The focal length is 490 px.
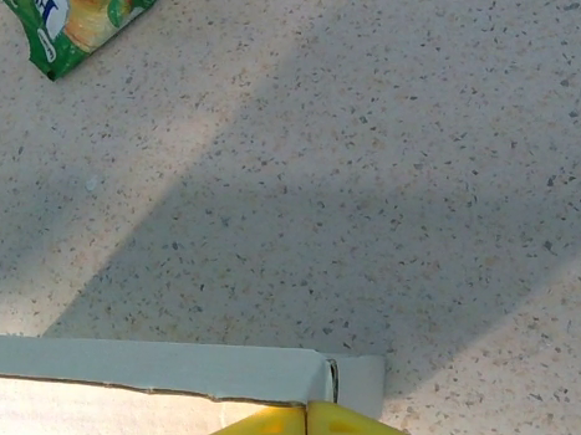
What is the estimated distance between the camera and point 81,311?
0.901ft

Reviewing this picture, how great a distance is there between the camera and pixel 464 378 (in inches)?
8.40

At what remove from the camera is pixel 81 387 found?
107 millimetres

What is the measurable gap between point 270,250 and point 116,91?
0.497ft

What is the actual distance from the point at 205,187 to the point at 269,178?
37 mm

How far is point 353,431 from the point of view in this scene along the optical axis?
0.075 m

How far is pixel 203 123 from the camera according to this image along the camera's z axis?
29.1 cm

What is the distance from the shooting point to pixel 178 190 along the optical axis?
282 millimetres

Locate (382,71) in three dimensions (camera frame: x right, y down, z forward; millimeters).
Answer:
(51, -80, 270)

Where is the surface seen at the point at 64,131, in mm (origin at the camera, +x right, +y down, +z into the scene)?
(-145, -55, 317)

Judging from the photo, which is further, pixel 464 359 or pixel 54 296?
pixel 54 296

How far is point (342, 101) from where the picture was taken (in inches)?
10.68

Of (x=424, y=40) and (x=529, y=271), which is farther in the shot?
(x=424, y=40)

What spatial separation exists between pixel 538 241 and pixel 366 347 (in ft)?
0.309

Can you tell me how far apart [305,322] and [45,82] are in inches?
9.53

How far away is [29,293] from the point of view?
0.943 ft

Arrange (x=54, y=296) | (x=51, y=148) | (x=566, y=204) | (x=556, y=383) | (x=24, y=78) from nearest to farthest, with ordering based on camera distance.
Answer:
(x=556, y=383)
(x=566, y=204)
(x=54, y=296)
(x=51, y=148)
(x=24, y=78)

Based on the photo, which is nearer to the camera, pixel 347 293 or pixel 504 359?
pixel 504 359

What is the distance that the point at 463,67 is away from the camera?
0.850 feet

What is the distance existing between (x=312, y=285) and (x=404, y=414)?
75 millimetres

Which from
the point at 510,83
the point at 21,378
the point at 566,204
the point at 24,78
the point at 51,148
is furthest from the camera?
the point at 24,78

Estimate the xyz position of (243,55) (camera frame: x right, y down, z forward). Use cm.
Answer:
(-2.8, -9.7, 29.8)

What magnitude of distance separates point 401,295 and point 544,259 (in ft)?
0.221
